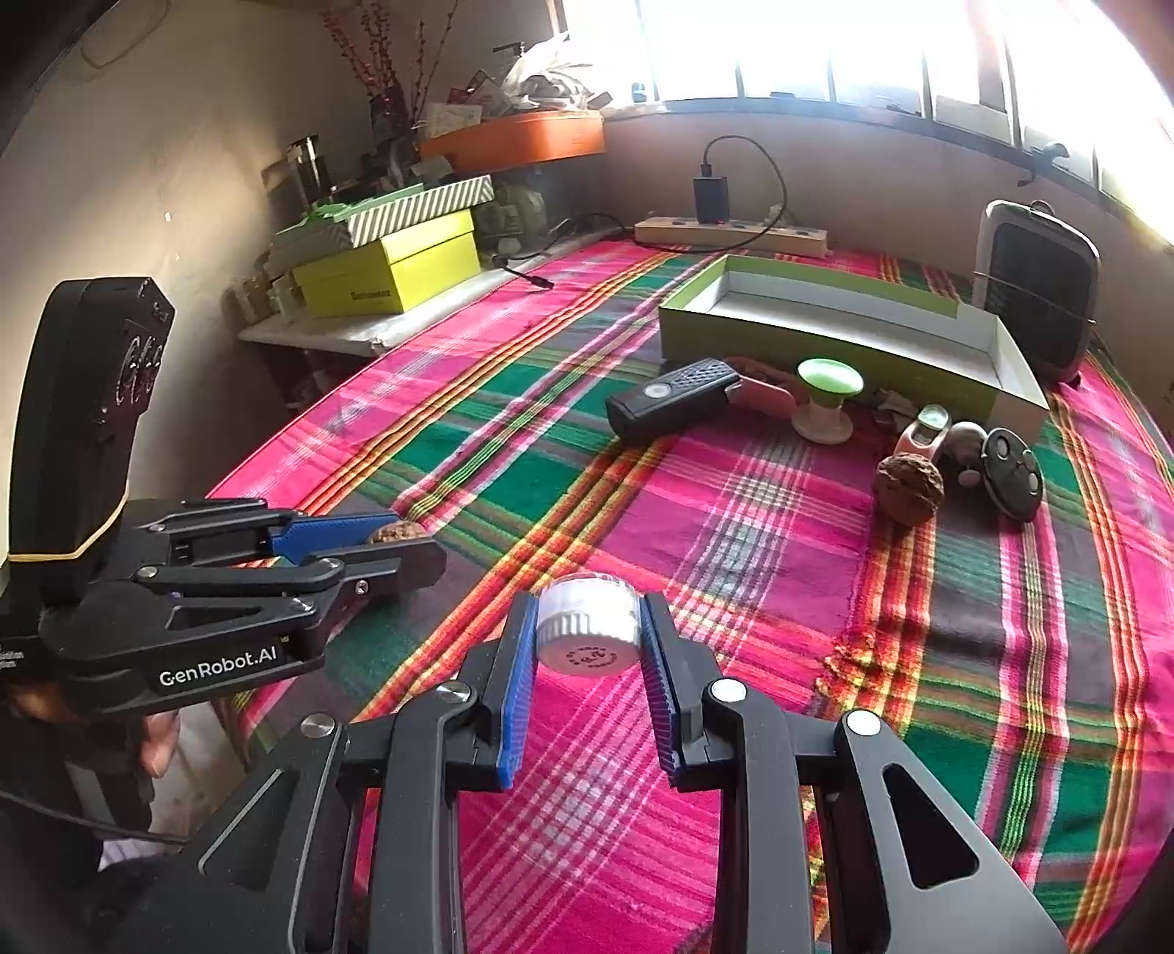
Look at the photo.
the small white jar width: 1.0 inches
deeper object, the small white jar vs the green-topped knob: the green-topped knob
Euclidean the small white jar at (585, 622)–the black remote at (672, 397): 5.3 inches
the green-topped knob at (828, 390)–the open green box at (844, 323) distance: 6.4 inches
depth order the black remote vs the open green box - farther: the open green box
